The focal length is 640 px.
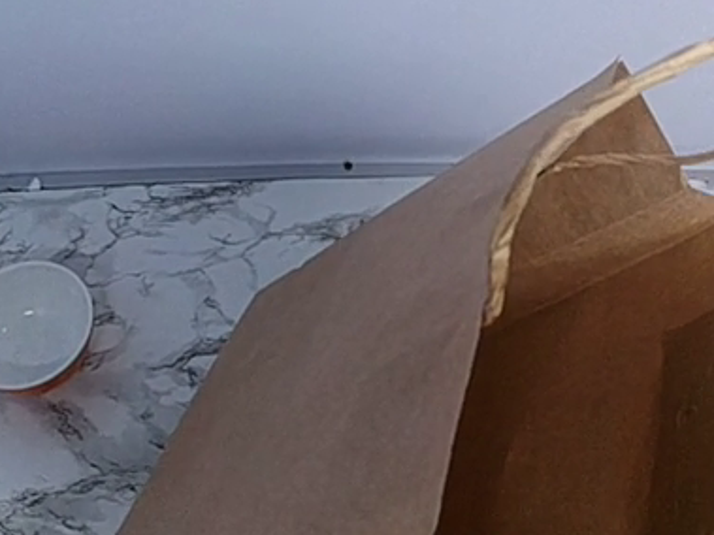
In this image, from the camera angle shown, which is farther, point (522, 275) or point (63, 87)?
point (63, 87)

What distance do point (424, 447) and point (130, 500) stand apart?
1.250 ft

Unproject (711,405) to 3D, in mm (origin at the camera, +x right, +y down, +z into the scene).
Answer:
(133, 53, 211)

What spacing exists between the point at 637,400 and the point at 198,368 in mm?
363

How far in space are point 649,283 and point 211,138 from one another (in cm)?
48.8

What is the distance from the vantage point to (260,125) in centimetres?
63.8

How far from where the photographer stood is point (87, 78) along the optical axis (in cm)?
55.9

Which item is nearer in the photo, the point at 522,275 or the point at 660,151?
the point at 660,151

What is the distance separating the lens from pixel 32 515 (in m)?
0.410

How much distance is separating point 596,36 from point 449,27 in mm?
161

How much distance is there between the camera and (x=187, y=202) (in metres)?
0.617

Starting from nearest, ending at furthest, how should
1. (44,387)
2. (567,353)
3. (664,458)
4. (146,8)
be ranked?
1. (664,458)
2. (567,353)
3. (44,387)
4. (146,8)

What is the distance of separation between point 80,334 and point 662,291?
1.347ft

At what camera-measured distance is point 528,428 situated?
261mm

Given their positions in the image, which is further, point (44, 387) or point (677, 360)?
point (44, 387)

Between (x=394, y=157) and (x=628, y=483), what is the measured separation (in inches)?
20.64

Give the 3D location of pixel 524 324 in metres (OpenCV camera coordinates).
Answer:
(0.079, 0.028, 0.295)

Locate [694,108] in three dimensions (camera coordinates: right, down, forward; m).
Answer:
(0.411, -0.195, 0.687)

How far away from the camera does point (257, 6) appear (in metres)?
0.532

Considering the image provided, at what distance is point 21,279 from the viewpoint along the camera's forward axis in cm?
47.9

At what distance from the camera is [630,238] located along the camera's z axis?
10.73 inches

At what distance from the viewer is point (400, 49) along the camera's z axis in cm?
58.8

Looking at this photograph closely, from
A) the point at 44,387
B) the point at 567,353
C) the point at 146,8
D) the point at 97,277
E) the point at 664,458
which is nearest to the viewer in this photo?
the point at 664,458
